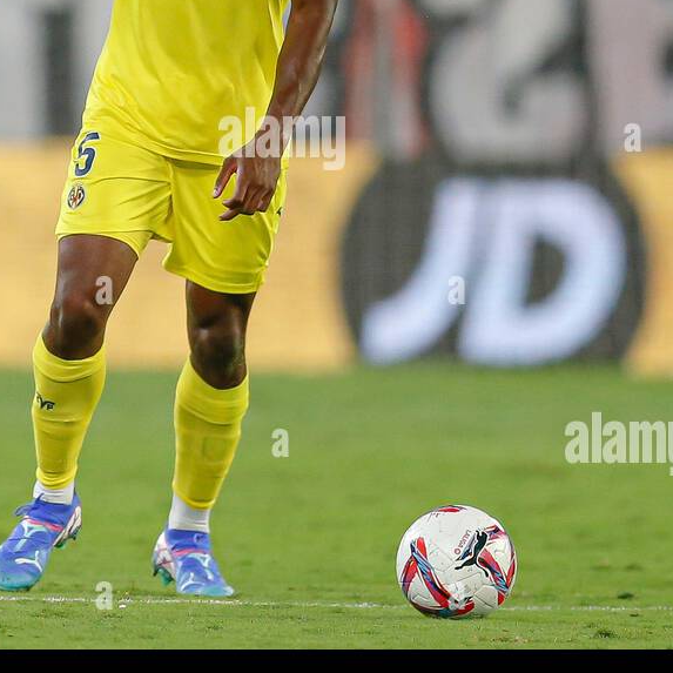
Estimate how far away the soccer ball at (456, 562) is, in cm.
624.6
